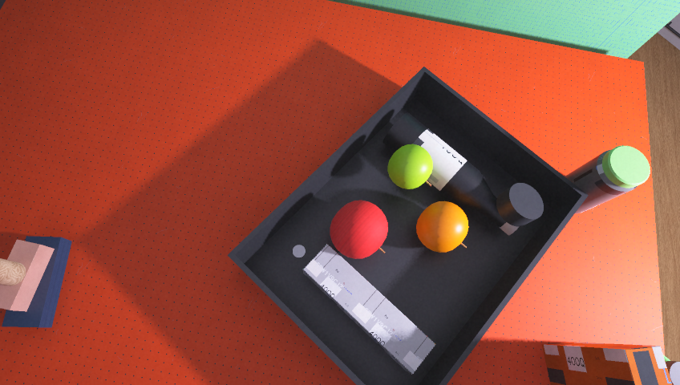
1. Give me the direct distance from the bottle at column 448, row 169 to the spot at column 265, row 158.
My estimate is 27.9 cm.
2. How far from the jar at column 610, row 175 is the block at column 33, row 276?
Approximately 75.3 cm.
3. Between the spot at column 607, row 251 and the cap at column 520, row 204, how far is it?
approx 19.2 cm
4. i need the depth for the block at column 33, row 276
Looks like 52.3 cm.
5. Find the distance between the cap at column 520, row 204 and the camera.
I'd estimate 55.8 cm.
